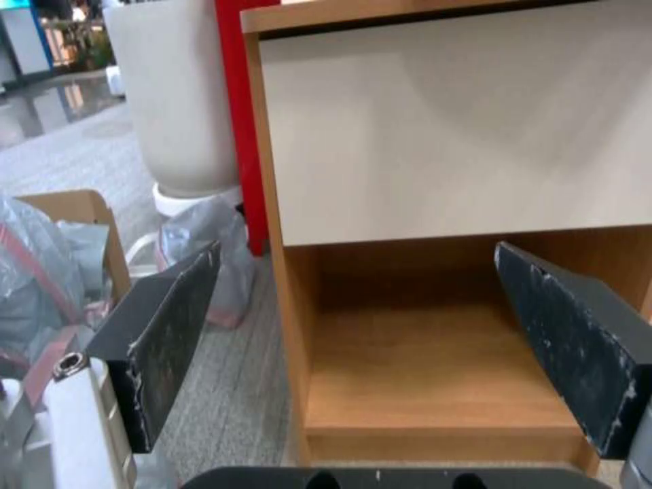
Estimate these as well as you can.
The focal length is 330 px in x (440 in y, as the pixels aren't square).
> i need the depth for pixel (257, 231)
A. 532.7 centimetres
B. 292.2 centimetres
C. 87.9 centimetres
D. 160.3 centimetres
C
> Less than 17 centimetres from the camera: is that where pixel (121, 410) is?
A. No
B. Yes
B
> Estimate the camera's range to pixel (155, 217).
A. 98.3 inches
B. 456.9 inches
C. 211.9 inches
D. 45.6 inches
D
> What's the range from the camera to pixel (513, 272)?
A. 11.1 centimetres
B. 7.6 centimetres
A
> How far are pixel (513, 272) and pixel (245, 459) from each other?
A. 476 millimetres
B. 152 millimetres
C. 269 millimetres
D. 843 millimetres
A
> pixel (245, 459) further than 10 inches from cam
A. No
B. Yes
B
